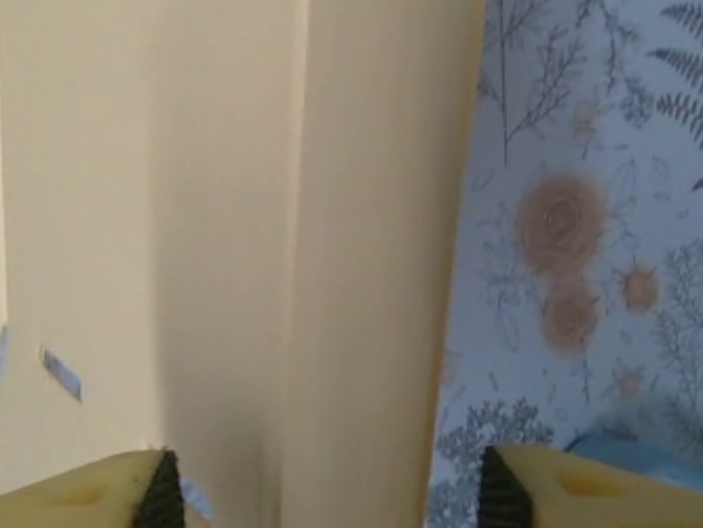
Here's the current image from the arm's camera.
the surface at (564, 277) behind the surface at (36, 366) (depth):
17.3 cm
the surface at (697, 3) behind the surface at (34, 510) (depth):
27.5 cm
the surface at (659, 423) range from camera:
40.2 cm
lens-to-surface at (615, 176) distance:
35.7 cm
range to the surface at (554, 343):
36.6 cm
